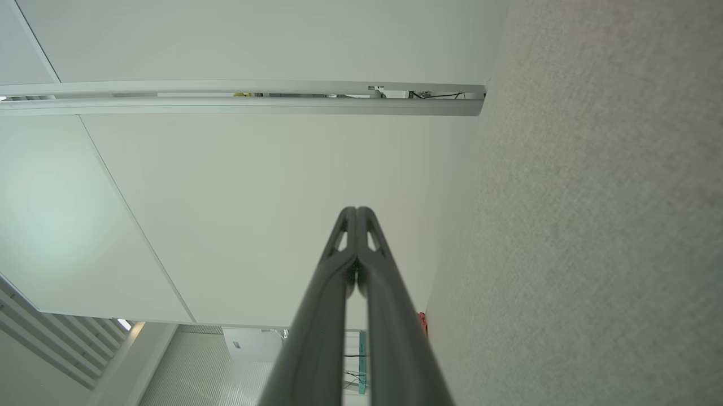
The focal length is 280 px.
pixel (x=644, y=30) depth estimate: 125 mm
pixel (x=260, y=131) behind pixel (x=454, y=339) (depth): 293 mm
pixel (x=182, y=101) camera range: 644 mm
